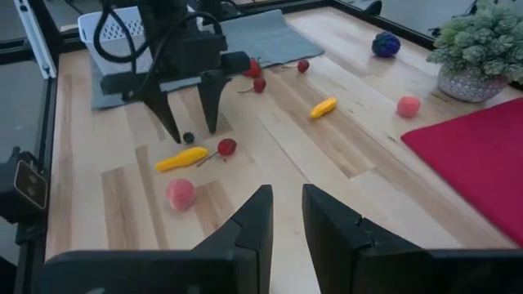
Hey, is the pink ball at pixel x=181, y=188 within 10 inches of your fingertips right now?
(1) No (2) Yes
2
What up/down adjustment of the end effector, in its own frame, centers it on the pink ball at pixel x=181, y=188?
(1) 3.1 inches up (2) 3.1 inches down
2
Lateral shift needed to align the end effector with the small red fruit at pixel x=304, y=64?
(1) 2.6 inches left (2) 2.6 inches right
2
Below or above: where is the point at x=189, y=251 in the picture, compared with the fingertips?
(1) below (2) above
1
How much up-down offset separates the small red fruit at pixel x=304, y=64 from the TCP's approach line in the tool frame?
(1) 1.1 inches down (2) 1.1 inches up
2
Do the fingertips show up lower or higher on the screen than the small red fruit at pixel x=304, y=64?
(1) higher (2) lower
2
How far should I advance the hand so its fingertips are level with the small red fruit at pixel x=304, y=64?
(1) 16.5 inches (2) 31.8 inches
1
